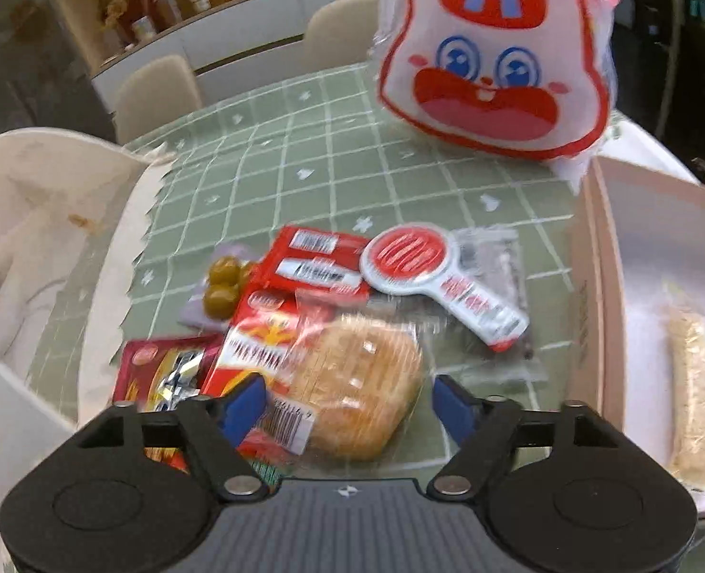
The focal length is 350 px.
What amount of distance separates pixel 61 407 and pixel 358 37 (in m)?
0.889

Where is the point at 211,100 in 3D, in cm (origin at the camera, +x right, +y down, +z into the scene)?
(-50.5, -67.4, 108.3)

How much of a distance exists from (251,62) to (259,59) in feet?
0.096

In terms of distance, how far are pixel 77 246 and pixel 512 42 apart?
499 mm

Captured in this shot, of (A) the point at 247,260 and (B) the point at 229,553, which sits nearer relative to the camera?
(B) the point at 229,553

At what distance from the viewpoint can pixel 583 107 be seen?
0.688ft

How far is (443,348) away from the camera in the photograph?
19.3 cm

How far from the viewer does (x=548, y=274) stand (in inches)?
8.15

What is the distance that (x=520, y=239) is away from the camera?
0.229 metres

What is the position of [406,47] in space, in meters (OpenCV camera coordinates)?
(0.046, -0.199, 0.246)

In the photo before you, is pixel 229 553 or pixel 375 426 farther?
pixel 375 426

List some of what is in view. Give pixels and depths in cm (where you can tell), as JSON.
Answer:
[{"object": "green checked tablecloth", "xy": [324, 131], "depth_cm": 38.1}, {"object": "wrapped round bread", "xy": [358, 384]}, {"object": "pale snack bar", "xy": [692, 394]}, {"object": "pink box", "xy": [596, 270], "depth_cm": 14.8}, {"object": "white-and-red paddle-shaped packet", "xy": [439, 279], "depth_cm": 20.6}]

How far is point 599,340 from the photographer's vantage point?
0.414 ft

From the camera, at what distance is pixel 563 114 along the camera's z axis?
22.0 centimetres

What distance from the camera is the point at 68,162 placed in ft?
1.096

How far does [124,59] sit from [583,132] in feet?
4.616

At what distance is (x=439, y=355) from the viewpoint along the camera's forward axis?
0.627 ft

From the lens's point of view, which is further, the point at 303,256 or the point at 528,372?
the point at 303,256
